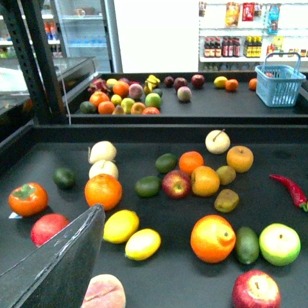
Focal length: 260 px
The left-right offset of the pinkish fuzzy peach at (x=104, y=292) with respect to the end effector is 146 mm to the left.
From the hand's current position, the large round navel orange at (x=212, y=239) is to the right.
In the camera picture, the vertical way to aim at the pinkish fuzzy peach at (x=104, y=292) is down.
